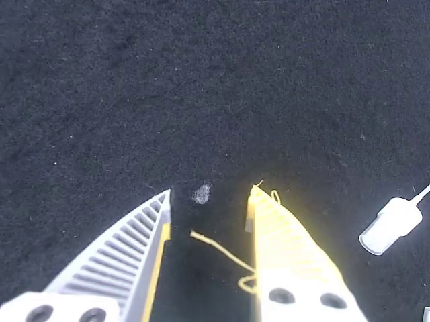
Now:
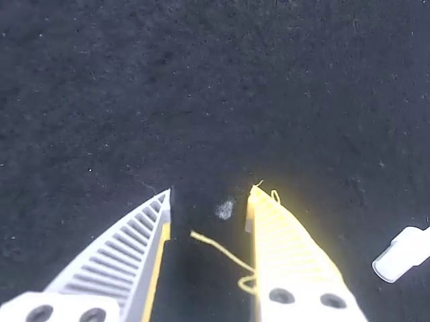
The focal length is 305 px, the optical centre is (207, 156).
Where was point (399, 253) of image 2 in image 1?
[386, 225]
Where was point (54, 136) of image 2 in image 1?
[13, 131]
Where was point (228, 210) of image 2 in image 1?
[204, 195]
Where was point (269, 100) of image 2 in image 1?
[241, 78]
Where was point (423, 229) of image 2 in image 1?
[409, 199]
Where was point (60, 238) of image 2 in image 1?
[30, 235]
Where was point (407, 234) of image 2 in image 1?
[393, 205]
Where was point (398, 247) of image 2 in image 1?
[384, 219]
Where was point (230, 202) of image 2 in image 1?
[206, 186]
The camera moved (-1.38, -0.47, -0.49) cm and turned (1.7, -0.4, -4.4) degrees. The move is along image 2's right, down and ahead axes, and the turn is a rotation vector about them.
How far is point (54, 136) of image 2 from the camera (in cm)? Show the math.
Match in image 1: (13, 131)
Lens distortion: small
Corrected for the turn = (13, 131) rotated by (-1.7, 0.4, 4.4) degrees = (19, 126)
Disparity in x = 19 - 54 = -35 px
Pixels from centre = 19 - 207 = -188 px
Depth = (focal length · move right - pixels from centre · move ahead) / disparity = (305 · (-1.38) - (-188) · (-0.49)) / (-35) = (-420.9 - 92.12) / (-35) = -513.02 / (-35) = 14.7 cm
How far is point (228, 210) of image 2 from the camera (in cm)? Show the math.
Match in image 1: (204, 195)
Lens distortion: small
Corrected for the turn = (204, 195) rotated by (-1.7, 0.4, 4.4) degrees = (203, 204)
Disparity in x = 203 - 228 = -25 px
Pixels from centre = 203 - 207 = -4 px
Depth = (focal length · move right - pixels from centre · move ahead) / disparity = (305 · (-1.38) - (-4) · (-0.49)) / (-25) = (-420.9 - 1.96) / (-25) = -422.86 / (-25) = 16.9 cm
